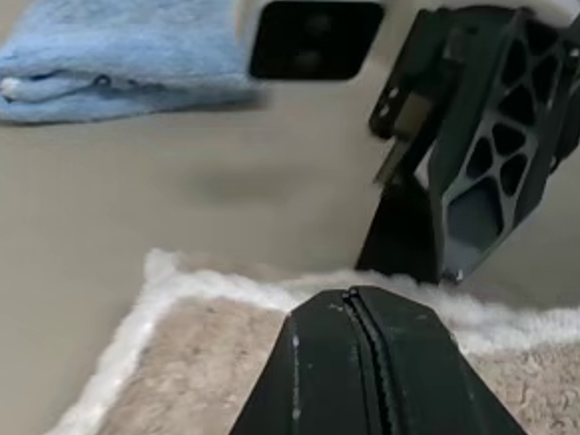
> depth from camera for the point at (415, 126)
0.240 m
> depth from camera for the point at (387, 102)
0.257 m
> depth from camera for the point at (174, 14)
0.415 m
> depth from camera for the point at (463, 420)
0.069 m
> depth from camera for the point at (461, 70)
0.221 m
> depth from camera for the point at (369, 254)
0.270 m
